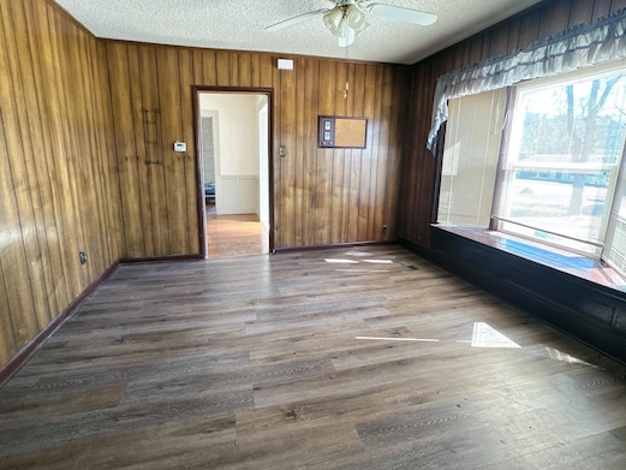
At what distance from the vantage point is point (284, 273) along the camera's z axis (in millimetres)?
3450

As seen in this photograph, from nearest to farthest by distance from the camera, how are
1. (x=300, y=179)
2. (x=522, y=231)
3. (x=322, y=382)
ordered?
(x=322, y=382), (x=522, y=231), (x=300, y=179)

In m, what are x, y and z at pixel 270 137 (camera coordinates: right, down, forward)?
(-0.54, -1.24, 3.77)

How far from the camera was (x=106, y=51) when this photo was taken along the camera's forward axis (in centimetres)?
307

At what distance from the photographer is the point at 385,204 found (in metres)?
4.43

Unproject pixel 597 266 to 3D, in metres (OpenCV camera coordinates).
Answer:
(2.11, 0.22, 2.32)

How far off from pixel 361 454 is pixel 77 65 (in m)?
3.60

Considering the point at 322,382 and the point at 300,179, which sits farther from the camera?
the point at 300,179

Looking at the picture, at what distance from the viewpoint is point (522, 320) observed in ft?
8.36

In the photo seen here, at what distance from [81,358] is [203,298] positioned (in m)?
0.99

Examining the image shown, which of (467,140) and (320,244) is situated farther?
(320,244)

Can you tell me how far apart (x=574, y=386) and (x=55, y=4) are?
4.42 metres

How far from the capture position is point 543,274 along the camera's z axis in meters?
2.47

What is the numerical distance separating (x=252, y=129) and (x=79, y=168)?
411cm

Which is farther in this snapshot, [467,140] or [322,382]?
[467,140]

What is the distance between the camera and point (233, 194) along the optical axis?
259 inches

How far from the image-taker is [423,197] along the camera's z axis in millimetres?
3972

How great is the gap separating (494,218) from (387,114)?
1.92 meters

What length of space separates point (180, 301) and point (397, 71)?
3823 millimetres

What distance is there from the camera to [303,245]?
4232mm

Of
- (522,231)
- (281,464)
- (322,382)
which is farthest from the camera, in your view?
(522,231)

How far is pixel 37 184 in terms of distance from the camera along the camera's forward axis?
2.08m

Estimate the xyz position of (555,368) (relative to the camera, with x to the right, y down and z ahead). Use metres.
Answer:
(1.50, 0.82, 1.99)
